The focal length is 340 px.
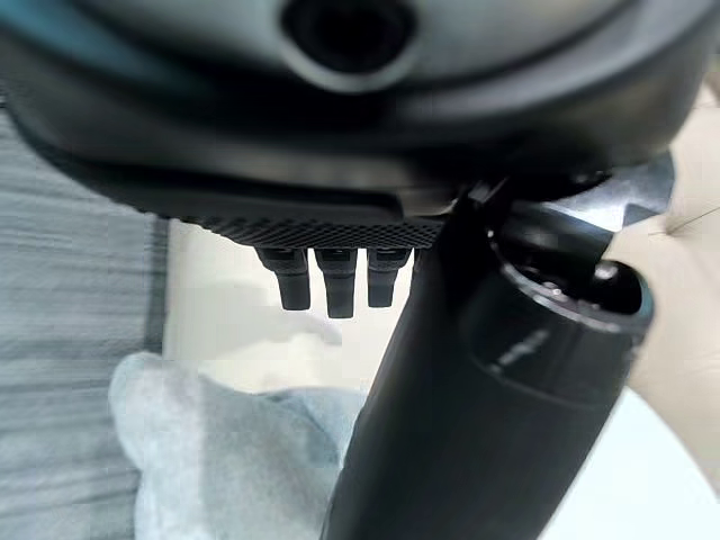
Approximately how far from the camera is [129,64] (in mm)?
46

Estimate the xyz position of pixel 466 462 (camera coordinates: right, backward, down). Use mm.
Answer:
(18, -70, 37)

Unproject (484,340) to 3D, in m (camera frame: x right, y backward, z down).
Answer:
(0.020, -0.064, 0.011)

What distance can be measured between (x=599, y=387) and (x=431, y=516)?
47mm

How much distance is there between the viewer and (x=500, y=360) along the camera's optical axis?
0.063 metres

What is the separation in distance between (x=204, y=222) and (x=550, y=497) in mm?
96

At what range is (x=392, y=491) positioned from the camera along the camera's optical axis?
0.267 ft

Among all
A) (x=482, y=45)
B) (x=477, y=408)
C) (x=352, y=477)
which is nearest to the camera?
(x=482, y=45)

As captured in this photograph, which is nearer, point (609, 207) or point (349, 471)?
point (609, 207)

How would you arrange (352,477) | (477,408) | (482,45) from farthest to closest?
1. (352,477)
2. (477,408)
3. (482,45)

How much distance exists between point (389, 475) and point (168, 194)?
0.253 ft

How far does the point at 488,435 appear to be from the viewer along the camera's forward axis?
0.220 feet

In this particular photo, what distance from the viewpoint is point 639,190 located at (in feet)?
0.204

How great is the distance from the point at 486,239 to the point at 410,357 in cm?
3.2

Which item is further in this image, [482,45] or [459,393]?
[459,393]

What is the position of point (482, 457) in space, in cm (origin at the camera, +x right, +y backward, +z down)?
(2.1, -6.9, 3.5)

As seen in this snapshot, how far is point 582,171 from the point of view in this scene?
62 millimetres

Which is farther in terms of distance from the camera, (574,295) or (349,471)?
(349,471)

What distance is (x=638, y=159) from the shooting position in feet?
0.203

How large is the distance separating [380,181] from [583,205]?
0.119 ft

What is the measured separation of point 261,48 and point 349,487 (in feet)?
0.336

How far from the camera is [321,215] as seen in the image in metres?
0.073

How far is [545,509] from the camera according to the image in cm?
7.6
